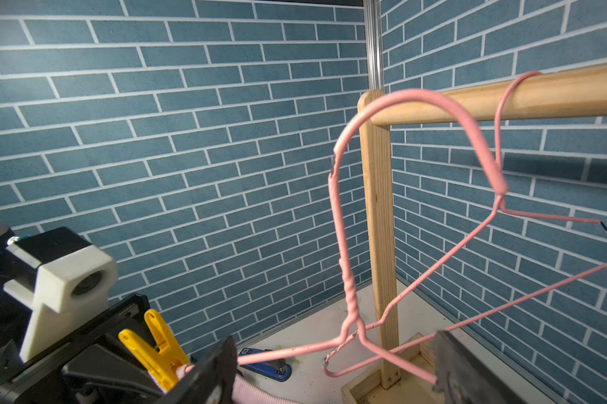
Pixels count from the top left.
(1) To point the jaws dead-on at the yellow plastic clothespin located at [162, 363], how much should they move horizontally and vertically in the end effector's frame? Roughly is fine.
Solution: 12 cm to the left, then 7 cm down
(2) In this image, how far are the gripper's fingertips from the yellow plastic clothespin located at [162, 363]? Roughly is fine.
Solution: 14 cm
